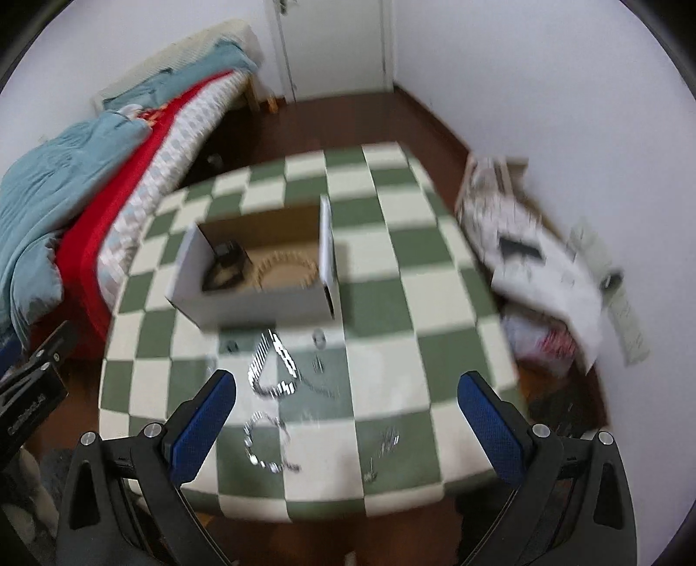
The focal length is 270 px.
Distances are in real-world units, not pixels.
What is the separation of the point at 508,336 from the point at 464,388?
68.0cm

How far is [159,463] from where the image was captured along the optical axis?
4.8 cm

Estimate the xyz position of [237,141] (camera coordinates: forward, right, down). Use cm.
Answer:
(151.2, -74.9, -105.5)

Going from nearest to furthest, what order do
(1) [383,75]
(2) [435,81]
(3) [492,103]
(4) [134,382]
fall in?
(4) [134,382], (3) [492,103], (2) [435,81], (1) [383,75]

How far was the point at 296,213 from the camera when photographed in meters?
0.316

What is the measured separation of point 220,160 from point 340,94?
49.29 inches

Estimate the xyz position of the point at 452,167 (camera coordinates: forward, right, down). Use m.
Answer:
(1.167, 0.533, -0.642)

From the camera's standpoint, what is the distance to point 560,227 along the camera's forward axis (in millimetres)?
650

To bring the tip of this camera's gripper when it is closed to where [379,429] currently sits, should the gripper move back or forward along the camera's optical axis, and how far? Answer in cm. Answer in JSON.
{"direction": "forward", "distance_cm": 10.7}

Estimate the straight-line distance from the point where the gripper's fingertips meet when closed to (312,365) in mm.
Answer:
154

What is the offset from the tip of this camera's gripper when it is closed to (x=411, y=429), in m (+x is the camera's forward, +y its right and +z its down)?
(0.103, 0.062, 0.093)

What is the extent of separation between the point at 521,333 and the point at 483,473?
20.99 inches

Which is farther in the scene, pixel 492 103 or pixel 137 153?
pixel 492 103

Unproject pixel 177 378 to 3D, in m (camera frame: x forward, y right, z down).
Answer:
(0.273, -0.210, 0.102)

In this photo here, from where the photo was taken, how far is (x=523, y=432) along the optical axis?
2.44 inches

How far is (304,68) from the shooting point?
1578mm

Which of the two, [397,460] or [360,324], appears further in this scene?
[360,324]

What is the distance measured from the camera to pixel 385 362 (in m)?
0.270

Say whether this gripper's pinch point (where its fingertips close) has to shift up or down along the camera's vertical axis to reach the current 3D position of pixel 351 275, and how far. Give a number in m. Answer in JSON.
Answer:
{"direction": "up", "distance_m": 0.061}

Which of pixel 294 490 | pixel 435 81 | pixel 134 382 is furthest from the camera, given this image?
pixel 435 81

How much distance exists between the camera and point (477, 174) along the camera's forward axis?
2.175 ft

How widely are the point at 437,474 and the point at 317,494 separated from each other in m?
0.116

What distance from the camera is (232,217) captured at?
31.0 cm

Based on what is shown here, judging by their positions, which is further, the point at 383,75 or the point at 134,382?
the point at 383,75

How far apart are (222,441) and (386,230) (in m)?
0.334

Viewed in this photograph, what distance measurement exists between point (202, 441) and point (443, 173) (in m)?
1.347

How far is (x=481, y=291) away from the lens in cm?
30.3
